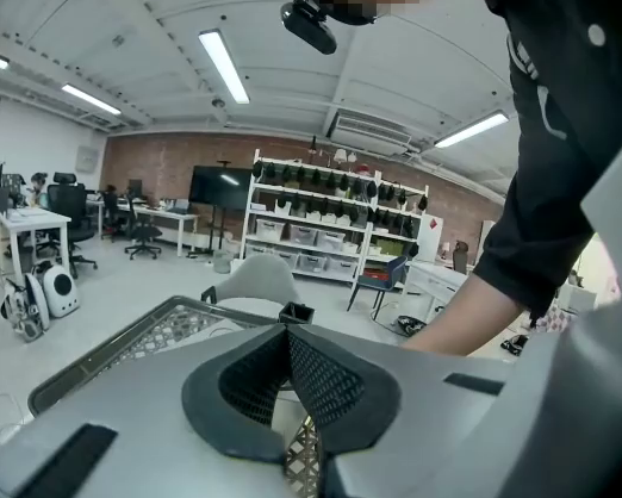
Tell me: point (201, 88) or point (369, 150), which is nearer the camera? Tell me briefly. -> Point (201, 88), I think.
distance from camera to point (404, 236) in metres? Tell me briefly. -> Depth: 3.08 m.
Point (437, 131) vs point (203, 151): is the first one nearer the camera? Yes or no? -> Yes
If I'm looking through this camera, how far away is point (249, 228) in metres? Tell me briefly. -> I'd say 2.92 m.
Is it more than 7.7 m from the camera to point (415, 200)? Yes or no? -> No
What is the Euclidean distance between point (437, 131) and point (415, 200) in metres? Tell me briefly. -> approx 1.28 m
How far are point (201, 88) and point (249, 228) from each other in metres? Tell me briefly. -> About 2.41 m, straight-line.
need distance point (369, 150) to point (203, 151)
(in metres) Tell me briefly. -> 3.31 m
